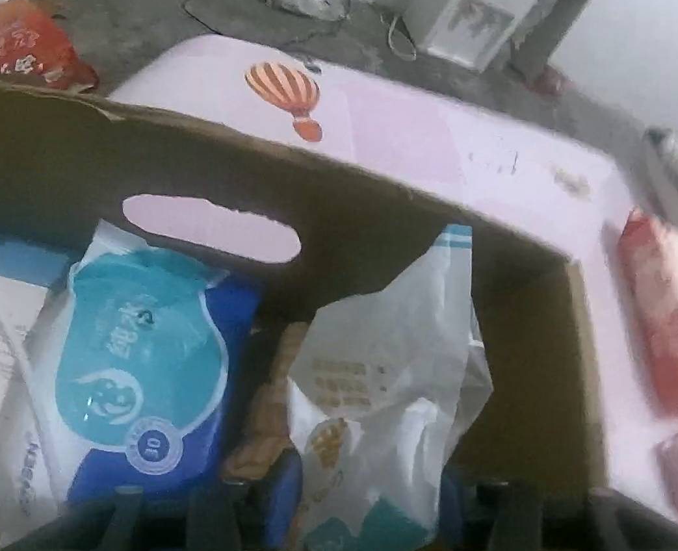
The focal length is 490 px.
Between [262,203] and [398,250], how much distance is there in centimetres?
5.8

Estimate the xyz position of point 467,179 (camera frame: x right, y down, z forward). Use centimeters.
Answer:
(10.3, -8.1, 38.3)

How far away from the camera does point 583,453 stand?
14.1cm

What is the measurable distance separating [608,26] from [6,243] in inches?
78.83

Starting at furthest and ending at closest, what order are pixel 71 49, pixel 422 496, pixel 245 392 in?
pixel 71 49 > pixel 245 392 > pixel 422 496

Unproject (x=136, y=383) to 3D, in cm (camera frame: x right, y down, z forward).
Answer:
(-7.4, 3.7, 16.3)

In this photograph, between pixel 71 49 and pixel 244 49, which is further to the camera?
pixel 71 49

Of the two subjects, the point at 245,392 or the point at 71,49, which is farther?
the point at 71,49

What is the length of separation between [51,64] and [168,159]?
3.231 ft

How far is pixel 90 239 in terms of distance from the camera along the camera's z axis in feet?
0.656

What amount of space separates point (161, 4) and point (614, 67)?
170.1 centimetres

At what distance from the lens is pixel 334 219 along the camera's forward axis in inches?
7.41

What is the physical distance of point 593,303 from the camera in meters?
0.365

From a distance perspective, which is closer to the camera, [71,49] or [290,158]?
[290,158]

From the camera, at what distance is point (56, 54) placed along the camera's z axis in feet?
2.822

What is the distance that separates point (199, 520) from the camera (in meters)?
0.078

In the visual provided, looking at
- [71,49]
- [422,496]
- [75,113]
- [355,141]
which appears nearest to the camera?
[422,496]

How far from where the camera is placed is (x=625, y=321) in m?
0.370

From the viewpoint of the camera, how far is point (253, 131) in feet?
1.081

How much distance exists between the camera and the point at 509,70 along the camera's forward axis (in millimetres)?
1645

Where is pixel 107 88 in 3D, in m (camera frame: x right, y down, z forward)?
(-0.499, -0.421, 0.919)

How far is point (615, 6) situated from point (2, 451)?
6.666ft

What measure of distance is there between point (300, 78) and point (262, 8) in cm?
114.1
